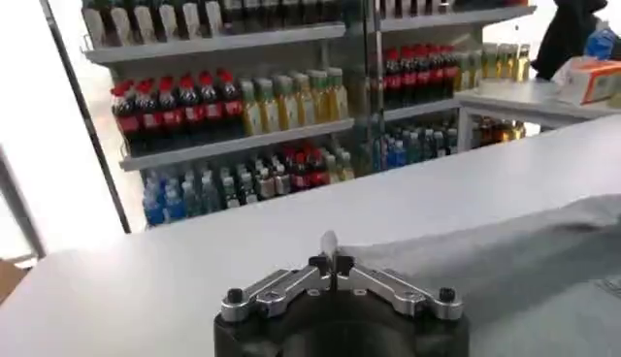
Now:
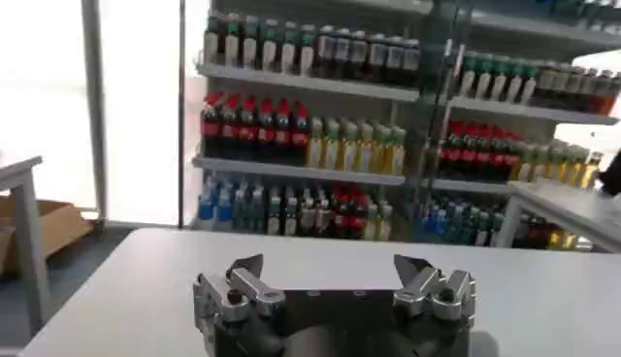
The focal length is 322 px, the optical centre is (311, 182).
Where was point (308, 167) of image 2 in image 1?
[251, 136]
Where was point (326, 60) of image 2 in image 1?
[236, 12]
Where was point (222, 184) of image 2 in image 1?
[166, 182]
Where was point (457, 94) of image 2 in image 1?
[383, 17]
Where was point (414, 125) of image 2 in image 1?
[349, 61]
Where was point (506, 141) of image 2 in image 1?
[442, 54]
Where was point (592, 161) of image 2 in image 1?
[522, 54]
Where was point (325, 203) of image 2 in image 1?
[281, 168]
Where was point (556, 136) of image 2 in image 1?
[484, 39]
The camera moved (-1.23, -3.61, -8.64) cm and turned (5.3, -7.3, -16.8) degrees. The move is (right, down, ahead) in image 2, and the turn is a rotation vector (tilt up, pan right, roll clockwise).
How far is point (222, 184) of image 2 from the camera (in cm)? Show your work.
In image 1: (166, 182)
Lens distortion: small
Corrected for the turn = (166, 182) rotated by (-5.3, 7.3, 16.8) degrees = (214, 177)
Disparity in x = 214 - 222 = -8 px, too small to triangulate
Estimated depth: about 148.6 cm
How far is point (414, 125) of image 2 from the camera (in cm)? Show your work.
In image 1: (349, 61)
Lens distortion: small
Corrected for the turn = (349, 61) rotated by (-5.3, 7.3, 16.8) degrees = (419, 112)
Disparity in y = 112 - 125 = -13 px
Pixels from centre = 112 - 182 = -70 px
Depth = (focal length * move down - pixels from centre * move ahead) / disparity = (322 * (-3.61) - (-70) * (-8.64)) / (-13) = (-1162.42 - 604.8) / (-13) = -1767.22 / (-13) = 135.9 cm
